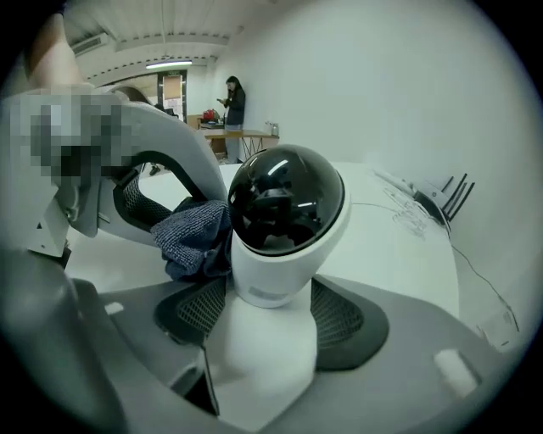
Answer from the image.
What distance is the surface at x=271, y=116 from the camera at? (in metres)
1.347 m.
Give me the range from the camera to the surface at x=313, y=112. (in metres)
0.906 m.
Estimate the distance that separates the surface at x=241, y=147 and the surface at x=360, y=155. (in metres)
1.967 m.
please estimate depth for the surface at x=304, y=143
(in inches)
43.3 in.
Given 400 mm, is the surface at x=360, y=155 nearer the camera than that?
No.
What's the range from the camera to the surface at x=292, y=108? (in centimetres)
107.5 cm.
